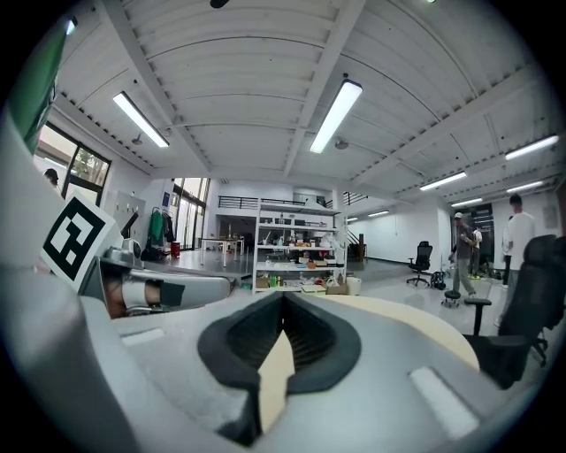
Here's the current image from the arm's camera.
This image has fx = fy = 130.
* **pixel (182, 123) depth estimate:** 4.8 feet
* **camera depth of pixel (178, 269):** 8.6 feet
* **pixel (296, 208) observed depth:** 9.3 feet
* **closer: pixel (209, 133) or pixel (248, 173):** pixel (209, 133)
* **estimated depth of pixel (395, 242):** 14.4 feet
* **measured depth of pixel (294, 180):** 10.6 feet
